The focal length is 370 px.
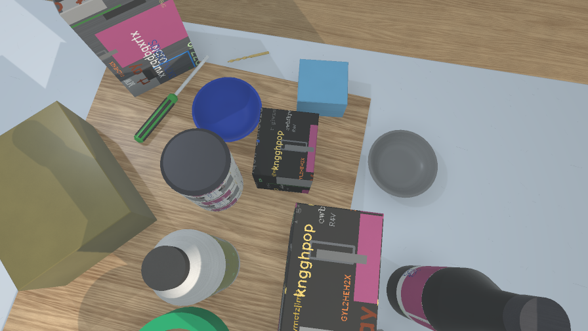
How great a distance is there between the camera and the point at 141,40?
40.3 cm

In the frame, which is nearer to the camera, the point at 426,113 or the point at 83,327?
the point at 83,327

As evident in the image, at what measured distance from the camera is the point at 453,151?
0.48 metres

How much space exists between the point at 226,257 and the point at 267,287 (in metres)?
0.12

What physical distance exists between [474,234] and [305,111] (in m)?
0.26

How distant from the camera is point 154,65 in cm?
45.2

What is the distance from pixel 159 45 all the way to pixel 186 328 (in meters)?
0.31

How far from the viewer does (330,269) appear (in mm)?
250

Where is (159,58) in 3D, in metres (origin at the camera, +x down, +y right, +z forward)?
(-0.129, -0.162, 0.445)

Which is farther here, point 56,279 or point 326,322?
point 56,279

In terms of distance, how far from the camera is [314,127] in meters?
0.40

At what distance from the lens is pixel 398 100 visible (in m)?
0.50

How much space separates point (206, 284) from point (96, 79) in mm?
350

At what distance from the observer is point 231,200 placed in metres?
0.43

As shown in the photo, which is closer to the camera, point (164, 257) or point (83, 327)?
point (164, 257)

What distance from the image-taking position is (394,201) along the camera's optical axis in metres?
0.47

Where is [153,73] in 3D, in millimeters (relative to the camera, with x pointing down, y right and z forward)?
(-115, -177, 465)
